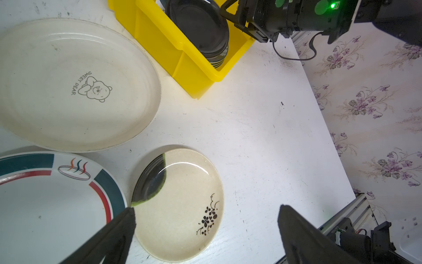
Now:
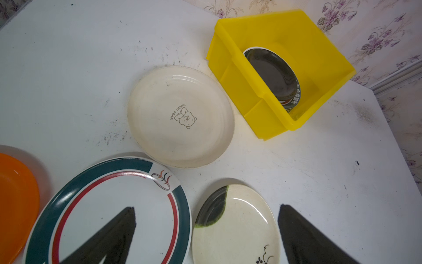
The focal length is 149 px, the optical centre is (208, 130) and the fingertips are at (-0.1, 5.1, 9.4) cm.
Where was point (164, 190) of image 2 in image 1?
[83, 181]
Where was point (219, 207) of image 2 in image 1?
[159, 177]
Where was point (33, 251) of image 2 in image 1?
out of view
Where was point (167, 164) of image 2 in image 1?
[77, 150]
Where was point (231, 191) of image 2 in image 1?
[169, 157]
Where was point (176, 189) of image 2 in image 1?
[99, 175]
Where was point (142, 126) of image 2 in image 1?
[24, 110]
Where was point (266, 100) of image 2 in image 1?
[187, 52]
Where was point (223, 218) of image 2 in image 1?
[165, 186]
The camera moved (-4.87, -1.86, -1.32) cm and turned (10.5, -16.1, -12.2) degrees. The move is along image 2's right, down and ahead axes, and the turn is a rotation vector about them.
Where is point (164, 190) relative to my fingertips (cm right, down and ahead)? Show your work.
Same point in image 1: (83, 181)
Lens distortion: small
Without the rotation = (83, 181) rotated by (-10.5, 16.1, 12.2) degrees = (128, 180)
Shift in x = 128 - 164 = -36 px
Pixels from centre = 128 - 208 = -80 px
Depth = (focal length · move right - pixels from centre · move ahead) / shift = (149 · (-4.87) - (-80) · (-1.32)) / (-36) = (-725.63 - 105.6) / (-36) = -831.23 / (-36) = 23.1 cm
Right of the camera ≈ -6.8 cm
Down from the camera ≈ 8.8 cm
Offset = (right, down, depth) - fingertips = (-6.8, 8.8, 23.1) - (-0.1, 5.1, 9.4) = (-6.7, 3.7, 13.7) cm
Is that point where the fingertips would close? no
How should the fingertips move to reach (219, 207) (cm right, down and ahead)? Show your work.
Same point in image 1: (159, 177)
Lens distortion: small
Without the rotation = (159, 177) rotated by (-10.5, 16.1, 12.2) degrees = (189, 198)
Shift in x = 189 - 219 = -30 px
Pixels from centre = 189 - 208 = -19 px
Depth = (focal length · move right - pixels from centre · move ahead) / shift = (149 · (-4.87) - (-19) · (-1.32)) / (-30) = (-725.63 - 25.08) / (-30) = -750.71 / (-30) = 25.0 cm
Right of the camera ≈ 1.9 cm
Down from the camera ≈ 12.2 cm
Offset = (right, down, depth) - fingertips = (1.9, 12.2, 25.0) - (-0.1, 5.1, 9.4) = (2.0, 7.1, 15.6) cm
Is that point where the fingertips would close? no
